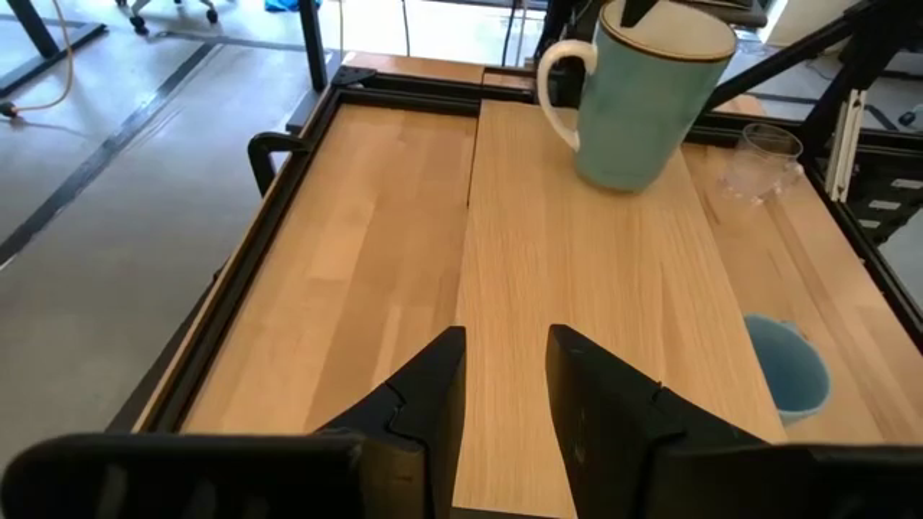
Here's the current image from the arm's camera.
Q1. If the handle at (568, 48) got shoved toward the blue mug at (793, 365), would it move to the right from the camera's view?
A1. yes

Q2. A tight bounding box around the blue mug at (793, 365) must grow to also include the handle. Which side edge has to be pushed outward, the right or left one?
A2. left

